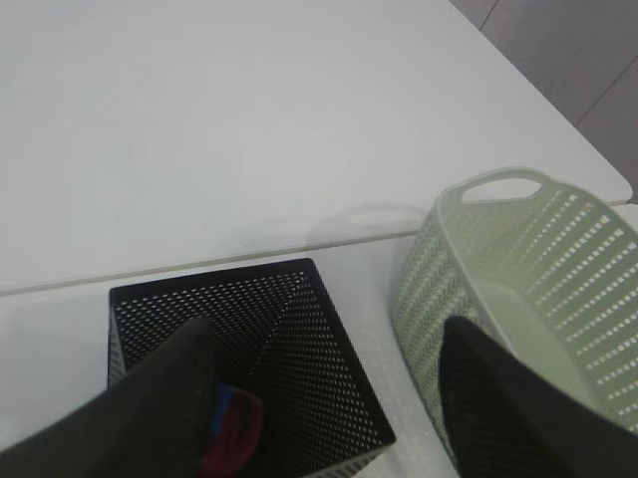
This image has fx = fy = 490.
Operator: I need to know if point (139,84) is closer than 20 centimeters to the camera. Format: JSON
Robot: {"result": false}
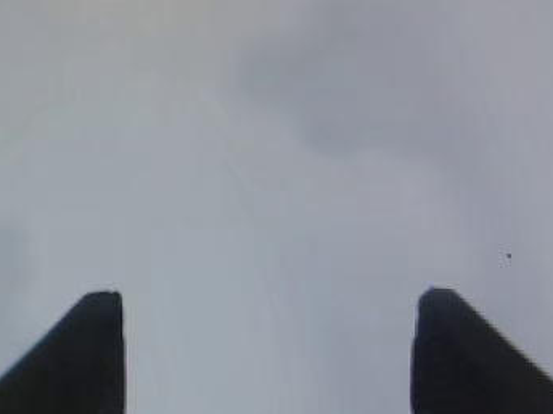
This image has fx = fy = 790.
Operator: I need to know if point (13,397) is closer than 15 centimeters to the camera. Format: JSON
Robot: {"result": true}
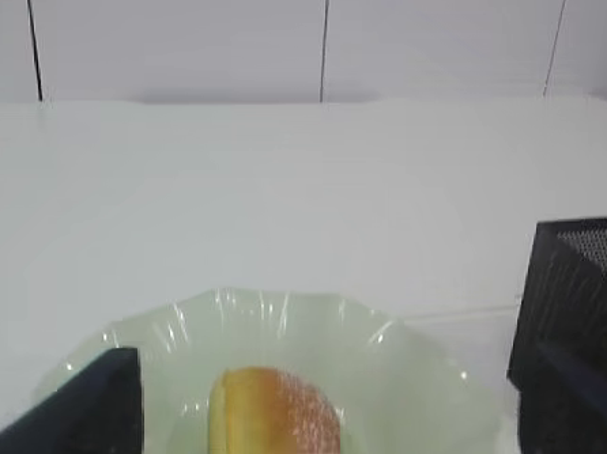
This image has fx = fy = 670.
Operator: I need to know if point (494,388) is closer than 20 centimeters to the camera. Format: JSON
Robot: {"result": false}
